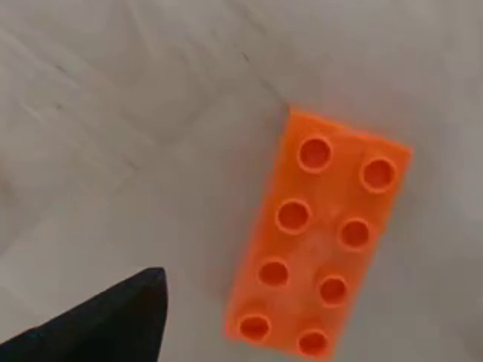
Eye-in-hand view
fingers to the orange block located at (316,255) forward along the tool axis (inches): 0.4
